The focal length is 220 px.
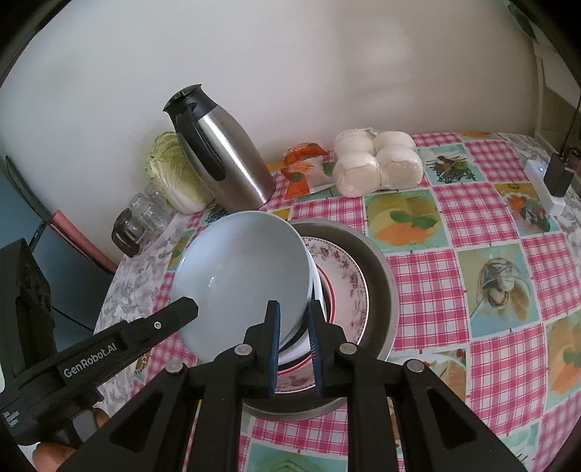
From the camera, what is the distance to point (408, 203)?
0.302 m

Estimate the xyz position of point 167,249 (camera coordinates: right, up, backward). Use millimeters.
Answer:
(-305, -1, -501)

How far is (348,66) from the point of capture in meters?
0.329

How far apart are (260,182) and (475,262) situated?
0.391m

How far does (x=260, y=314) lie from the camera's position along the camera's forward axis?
0.511 feet

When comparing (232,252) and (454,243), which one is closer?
(232,252)

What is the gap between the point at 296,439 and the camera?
0.183 metres

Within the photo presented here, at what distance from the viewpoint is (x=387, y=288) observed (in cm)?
19.2

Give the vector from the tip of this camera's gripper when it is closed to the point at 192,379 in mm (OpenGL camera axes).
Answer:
(-36, -11, 63)

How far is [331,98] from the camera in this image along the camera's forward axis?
1.305 feet

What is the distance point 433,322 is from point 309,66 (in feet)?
1.630

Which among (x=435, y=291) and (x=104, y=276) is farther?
(x=104, y=276)

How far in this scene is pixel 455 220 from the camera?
252 millimetres

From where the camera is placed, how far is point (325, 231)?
0.864ft

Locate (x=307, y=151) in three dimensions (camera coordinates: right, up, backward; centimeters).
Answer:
(3.8, 19.9, -42.3)

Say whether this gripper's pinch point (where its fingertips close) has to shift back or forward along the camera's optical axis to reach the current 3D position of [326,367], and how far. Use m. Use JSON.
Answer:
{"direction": "back", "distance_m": 0.055}

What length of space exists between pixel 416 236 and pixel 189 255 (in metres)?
0.275

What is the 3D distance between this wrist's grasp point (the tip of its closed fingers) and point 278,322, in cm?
2.8

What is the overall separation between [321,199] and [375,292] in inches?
8.82

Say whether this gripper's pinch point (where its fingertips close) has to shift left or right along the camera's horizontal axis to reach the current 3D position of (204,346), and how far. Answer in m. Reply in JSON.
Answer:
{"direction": "left", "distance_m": 0.062}

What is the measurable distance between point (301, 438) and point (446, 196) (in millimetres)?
389

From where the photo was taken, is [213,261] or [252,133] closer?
[213,261]

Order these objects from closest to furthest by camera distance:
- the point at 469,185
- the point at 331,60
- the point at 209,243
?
the point at 209,243 → the point at 469,185 → the point at 331,60

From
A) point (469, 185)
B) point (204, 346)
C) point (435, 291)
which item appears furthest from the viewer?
point (469, 185)

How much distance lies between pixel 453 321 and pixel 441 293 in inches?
1.49

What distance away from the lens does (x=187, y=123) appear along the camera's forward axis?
0.851 feet

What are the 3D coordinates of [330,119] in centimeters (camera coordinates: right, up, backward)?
(9.4, 29.5, -44.2)
